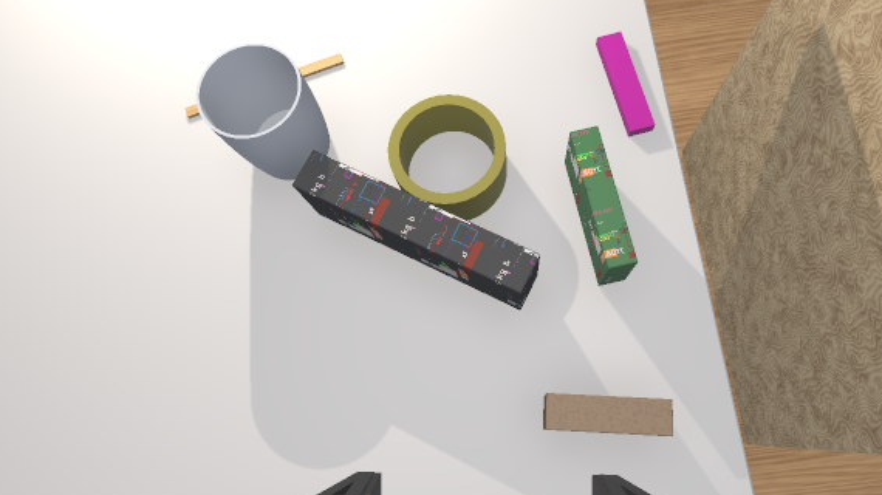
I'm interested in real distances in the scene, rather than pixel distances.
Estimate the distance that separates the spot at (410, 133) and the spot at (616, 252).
Roughly 19.5 centimeters

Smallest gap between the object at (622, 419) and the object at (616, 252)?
Roughly 8.9 centimeters

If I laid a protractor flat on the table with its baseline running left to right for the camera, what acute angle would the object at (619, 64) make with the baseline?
Roughly 76 deg

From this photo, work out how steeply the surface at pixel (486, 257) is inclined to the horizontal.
Roughly 0 deg

